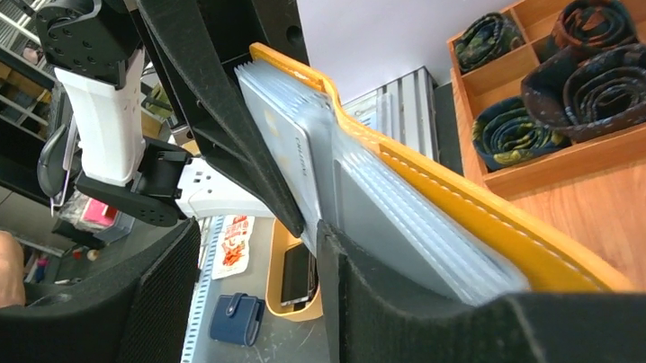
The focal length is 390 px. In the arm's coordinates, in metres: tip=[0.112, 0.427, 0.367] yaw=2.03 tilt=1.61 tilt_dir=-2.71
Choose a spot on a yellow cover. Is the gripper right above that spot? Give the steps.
Yellow cover: pixel (562, 269)
Spot straight below the gripper: below the picture
Offset right in the picture ≈ 0.083 m
Offset up in the picture ≈ -0.050 m (measured parallel to the ground, though from here the point appears above the landing spot)
Picture right, in the arm's axes = (cos(yaw), sin(yaw)) = (cos(2.03), sin(2.03)) = (-0.443, 0.896)
Picture up, in the arm's axes = (-sin(yaw), cos(yaw)) = (-0.896, -0.443)
Move = offset right × picture right + offset up × picture up = 0.083 × (-0.443, 0.896) + (-0.050) × (-0.896, -0.443) = (0.008, 0.097) m
New position = tip + move = (0.112, 0.427) + (0.008, 0.097) = (0.120, 0.524) m
Distance to move = √(0.008² + 0.097²) = 0.097 m
Lined up (within 0.02 m)? 0.097 ≥ 0.02, so no
